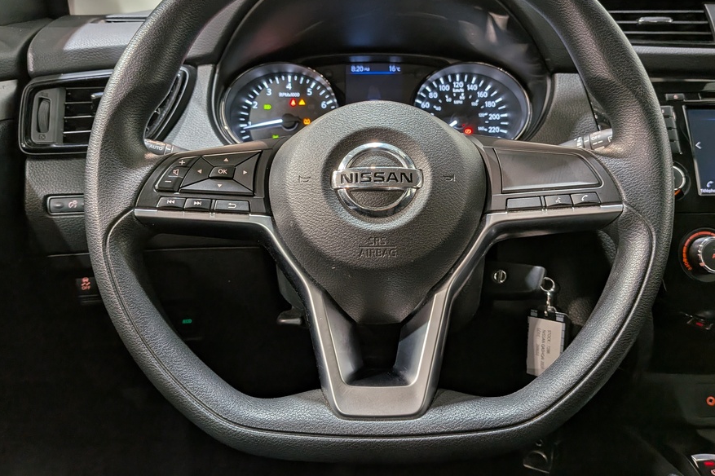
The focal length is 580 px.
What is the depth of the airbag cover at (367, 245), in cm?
38.4
